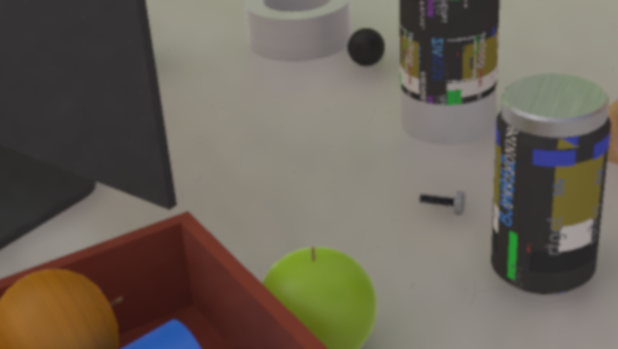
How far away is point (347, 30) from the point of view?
1.157 m

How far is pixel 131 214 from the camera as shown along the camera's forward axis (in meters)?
0.890

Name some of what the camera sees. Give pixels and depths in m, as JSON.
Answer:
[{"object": "bolt", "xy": [445, 201], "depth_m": 0.856}]

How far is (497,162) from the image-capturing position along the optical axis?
28.96 inches

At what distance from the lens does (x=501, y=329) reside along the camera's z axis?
73.0 centimetres

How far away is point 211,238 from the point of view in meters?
0.715

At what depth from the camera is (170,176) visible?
28.79 inches

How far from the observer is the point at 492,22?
0.918 metres
